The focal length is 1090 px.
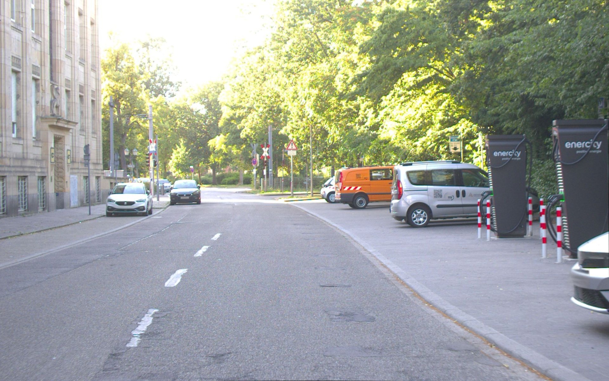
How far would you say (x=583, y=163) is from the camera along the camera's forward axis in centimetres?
1837

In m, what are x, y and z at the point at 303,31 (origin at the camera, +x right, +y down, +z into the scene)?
(0.05, -10.27, 72.42)

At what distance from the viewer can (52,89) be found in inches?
1865

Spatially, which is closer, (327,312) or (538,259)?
(327,312)

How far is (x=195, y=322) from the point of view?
1182cm

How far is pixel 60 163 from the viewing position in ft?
156

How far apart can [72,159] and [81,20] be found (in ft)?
25.0

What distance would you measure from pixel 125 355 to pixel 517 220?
1651 cm

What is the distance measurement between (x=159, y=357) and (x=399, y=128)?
149 ft

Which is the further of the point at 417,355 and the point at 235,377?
the point at 417,355

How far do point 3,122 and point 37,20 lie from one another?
580 centimetres

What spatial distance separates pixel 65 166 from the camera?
166 ft

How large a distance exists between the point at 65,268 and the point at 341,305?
7906 mm

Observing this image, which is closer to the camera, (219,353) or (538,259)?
(219,353)

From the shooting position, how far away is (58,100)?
4805 cm

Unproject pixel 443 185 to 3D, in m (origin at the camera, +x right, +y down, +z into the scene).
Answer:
(4.07, -0.04, 31.46)

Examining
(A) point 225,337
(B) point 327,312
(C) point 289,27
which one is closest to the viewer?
(A) point 225,337

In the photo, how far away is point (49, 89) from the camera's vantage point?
47.3 m

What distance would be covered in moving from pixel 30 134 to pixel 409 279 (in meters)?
30.1

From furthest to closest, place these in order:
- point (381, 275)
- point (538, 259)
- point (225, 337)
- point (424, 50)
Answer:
1. point (424, 50)
2. point (538, 259)
3. point (381, 275)
4. point (225, 337)

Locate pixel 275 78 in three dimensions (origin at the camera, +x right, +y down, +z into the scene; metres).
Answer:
(-1.91, -7.54, 76.68)

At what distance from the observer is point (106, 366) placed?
9.00 metres

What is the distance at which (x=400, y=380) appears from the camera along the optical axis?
8557 mm
